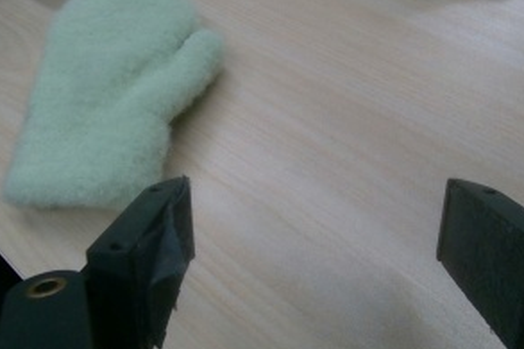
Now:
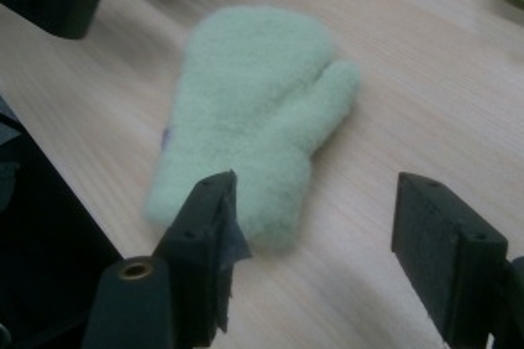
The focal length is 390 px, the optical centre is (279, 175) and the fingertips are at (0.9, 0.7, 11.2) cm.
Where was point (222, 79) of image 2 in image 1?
[82, 56]
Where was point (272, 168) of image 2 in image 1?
[126, 135]
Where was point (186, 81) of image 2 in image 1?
[48, 62]
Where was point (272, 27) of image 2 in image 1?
[133, 2]
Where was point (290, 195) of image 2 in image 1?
[145, 159]
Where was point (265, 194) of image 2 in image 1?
[118, 159]
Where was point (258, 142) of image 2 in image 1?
[113, 112]
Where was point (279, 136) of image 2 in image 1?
[134, 104]
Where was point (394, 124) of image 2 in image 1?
[261, 86]
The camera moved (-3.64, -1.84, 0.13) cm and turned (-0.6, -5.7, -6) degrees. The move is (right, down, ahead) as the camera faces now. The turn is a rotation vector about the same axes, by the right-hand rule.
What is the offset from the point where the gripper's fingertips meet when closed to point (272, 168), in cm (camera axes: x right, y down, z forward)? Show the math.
In image 1: (126, 135)
Lens distortion: small
Without the rotation = (126, 135) rotated by (0.6, 5.7, 6) degrees = (174, 119)
Disparity in x = 174 − 272 = -98 px
Pixels from centre = 174 − 279 = -105 px
Depth = (focal length × move right − pixels from centre × move ahead) / disparity = (390 × (-3.64) − (-105) × 0.13) / (-98) = (-1419.6 − (-13.65)) / (-98) = -1405.95 / (-98) = 14.3 cm
Right of the camera = (x − centre x) × depth / focal length = (272 − 279) × 14.3 / 390 = -0.3 cm
Down from the camera = (y − centre y) × depth / focal length = (168 − 175) × 14.3 / 390 = -0.3 cm
From the fingertips = (right, down, depth) − fingertips = (-0.3, -0.3, 14.3) − (0.9, 0.7, 11.2) = (-1.2, -1.0, 3.1) cm
Would the fingertips close on that exact spot? no
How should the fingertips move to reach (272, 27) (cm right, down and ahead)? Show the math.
In image 1: (133, 2)
Lens distortion: small
Without the rotation = (133, 2) rotated by (0.6, 5.7, 6) degrees = (193, -10)
Disparity in x = 193 − 272 = -79 px
Pixels from centre = 193 − 279 = -86 px
Depth = (focal length × move right − pixels from centre × move ahead) / disparity = (390 × (-3.64) − (-86) × 0.13) / (-79) = (-1419.6 − (-11.18)) / (-79) = -1408.42 / (-79) = 17.8 cm
Right of the camera = (x − centre x) × depth / focal length = (272 − 279) × 17.8 / 390 = -0.3 cm
Down from the camera = (y − centre y) × depth / focal length = (27 − 175) × 17.8 / 390 = -6.8 cm
From the fingertips = (right, down, depth) − fingertips = (-0.3, -6.8, 17.8) − (0.9, 0.7, 11.2) = (-1.2, -7.5, 6.6) cm
Would the fingertips close on that exact spot? no
